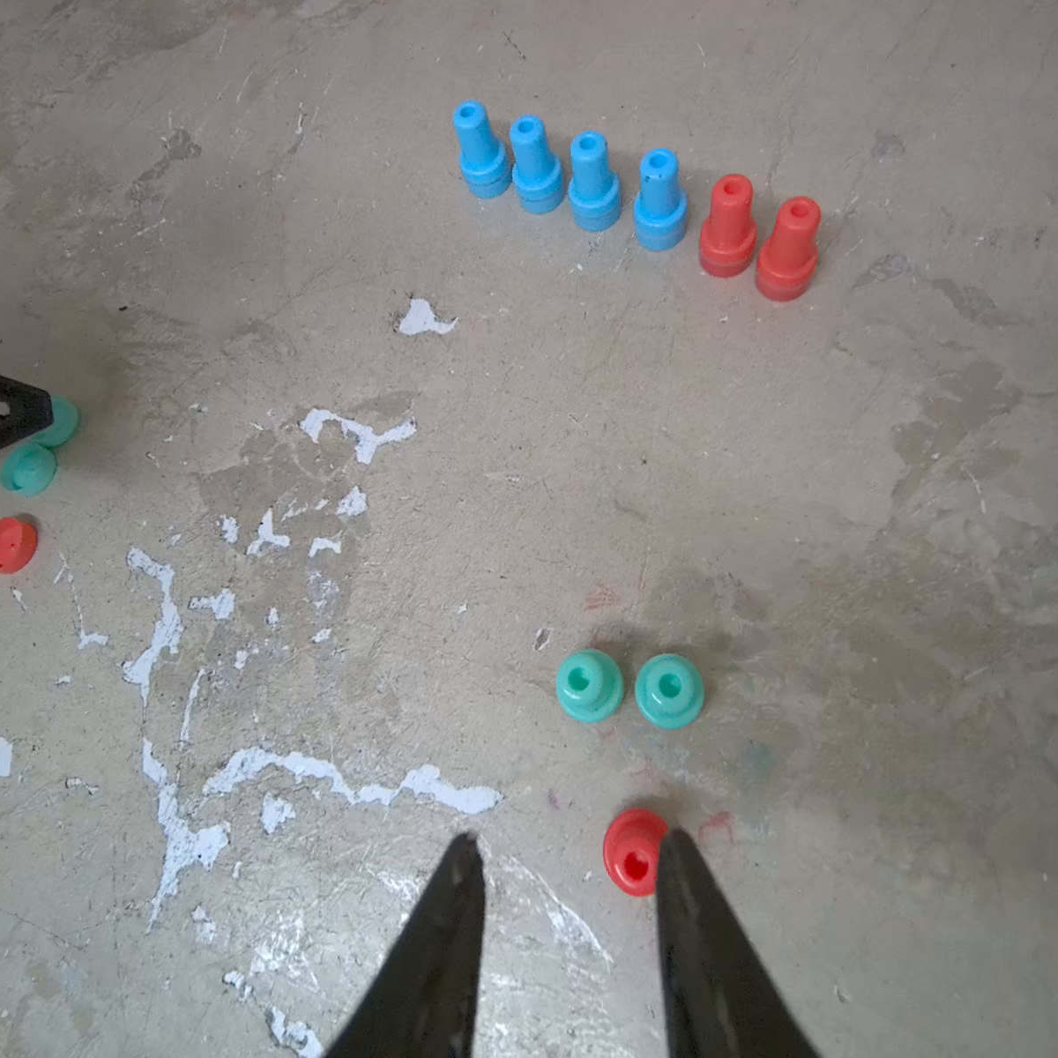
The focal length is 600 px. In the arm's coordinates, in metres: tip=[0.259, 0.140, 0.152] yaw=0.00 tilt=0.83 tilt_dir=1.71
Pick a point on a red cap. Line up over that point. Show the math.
Red cap: at (788, 258)
Where the gripper would land: (622, 811)
Gap right in the picture ≈ 0.079 m
Gap up in the picture ≈ 0.210 m
Picture right, in the arm's axes = (cos(yaw), sin(yaw)) = (cos(0.00), sin(0.00)) = (1.000, 0.000)
Picture up, in the arm's axes = (-sin(yaw), cos(yaw)) = (0.000, 1.000)
Move = gap right × picture right + gap up × picture up = 0.079 × (1.000, 0.000) + 0.210 × (0.000, 1.000) = (0.079, 0.210) m
Target = tip + move = (0.259, 0.140) + (0.079, 0.210) = (0.338, 0.350) m
Distance to move = √(0.079² + 0.210²) = 0.224 m
Lined up before the move (within 0.02 m)? 0.224 ≥ 0.02, so no
